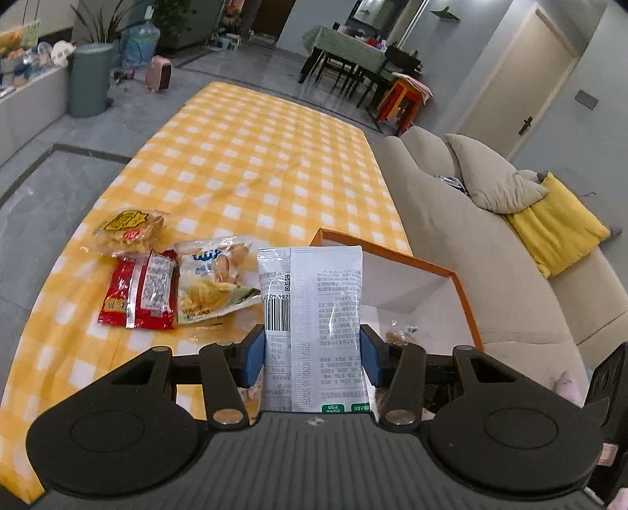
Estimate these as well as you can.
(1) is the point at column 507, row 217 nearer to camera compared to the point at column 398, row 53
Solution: Yes.
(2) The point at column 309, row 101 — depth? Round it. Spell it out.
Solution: Two hundred forty-six centimetres.
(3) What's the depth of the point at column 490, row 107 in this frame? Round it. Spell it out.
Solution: Two hundred nine centimetres.
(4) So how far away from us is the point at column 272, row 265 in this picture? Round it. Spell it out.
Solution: Fifteen centimetres.
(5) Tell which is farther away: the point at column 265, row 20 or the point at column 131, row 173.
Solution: The point at column 265, row 20.
